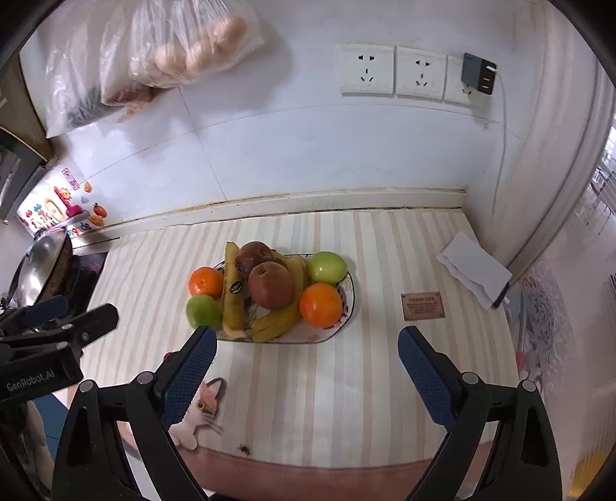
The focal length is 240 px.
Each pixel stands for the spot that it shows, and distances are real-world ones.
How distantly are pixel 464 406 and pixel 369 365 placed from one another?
0.287 metres

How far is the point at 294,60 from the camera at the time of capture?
10.23 inches

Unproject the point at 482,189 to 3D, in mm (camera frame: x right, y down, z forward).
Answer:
(388, -158, 402)

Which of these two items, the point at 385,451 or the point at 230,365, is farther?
the point at 230,365

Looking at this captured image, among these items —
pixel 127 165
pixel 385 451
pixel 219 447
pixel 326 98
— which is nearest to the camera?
pixel 385 451

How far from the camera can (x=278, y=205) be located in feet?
1.640

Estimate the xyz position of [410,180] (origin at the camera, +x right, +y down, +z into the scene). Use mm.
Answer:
(216, -167, 441)

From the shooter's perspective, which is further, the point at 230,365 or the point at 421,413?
the point at 230,365

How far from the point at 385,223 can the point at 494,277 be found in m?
0.248

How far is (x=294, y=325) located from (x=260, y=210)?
0.275m

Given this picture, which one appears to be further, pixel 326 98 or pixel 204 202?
pixel 204 202

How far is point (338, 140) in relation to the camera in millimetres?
380

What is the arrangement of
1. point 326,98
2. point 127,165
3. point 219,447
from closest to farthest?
point 219,447
point 326,98
point 127,165

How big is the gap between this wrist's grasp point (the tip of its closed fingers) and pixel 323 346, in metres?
0.232

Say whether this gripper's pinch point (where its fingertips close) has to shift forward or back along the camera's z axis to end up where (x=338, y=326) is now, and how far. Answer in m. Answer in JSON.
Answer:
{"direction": "forward", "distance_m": 0.203}

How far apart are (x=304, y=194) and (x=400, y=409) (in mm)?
431

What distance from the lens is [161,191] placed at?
472 mm

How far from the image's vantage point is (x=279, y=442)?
0.262 metres

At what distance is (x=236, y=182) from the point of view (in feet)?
1.523

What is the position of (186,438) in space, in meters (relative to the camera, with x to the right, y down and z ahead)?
(-0.192, 0.283, 0.266)

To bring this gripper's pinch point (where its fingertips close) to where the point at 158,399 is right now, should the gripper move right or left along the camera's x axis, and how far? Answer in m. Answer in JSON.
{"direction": "left", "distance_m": 0.051}

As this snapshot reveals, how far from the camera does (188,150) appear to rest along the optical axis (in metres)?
0.390

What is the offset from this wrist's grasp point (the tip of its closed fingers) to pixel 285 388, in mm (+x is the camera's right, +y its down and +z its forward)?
(-31, 147, 181)

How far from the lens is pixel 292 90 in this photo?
0.304 m

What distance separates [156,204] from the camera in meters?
0.505

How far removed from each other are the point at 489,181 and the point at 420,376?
0.495m

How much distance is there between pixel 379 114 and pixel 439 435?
50.8 centimetres
